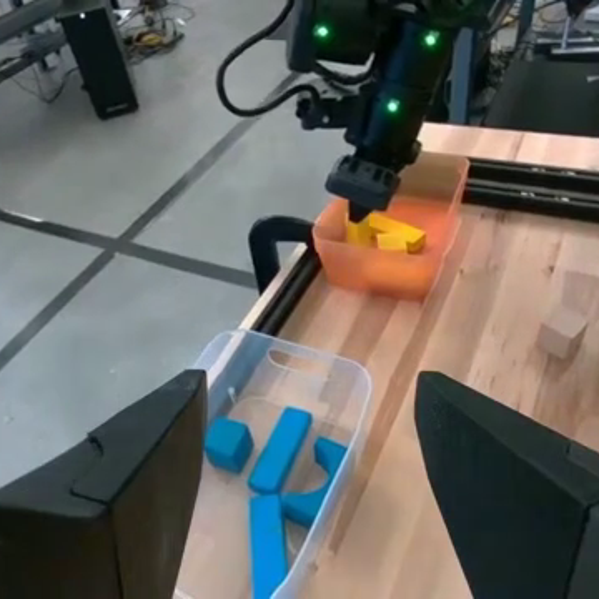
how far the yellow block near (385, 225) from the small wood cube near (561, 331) Looks like 22.9 centimeters.
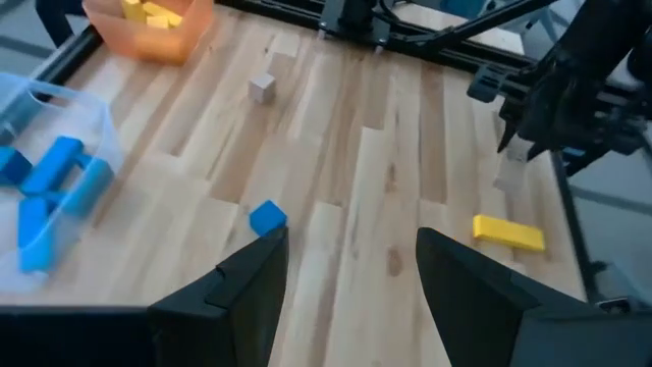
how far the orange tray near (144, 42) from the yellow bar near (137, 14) Looks like 4.7 centimeters.
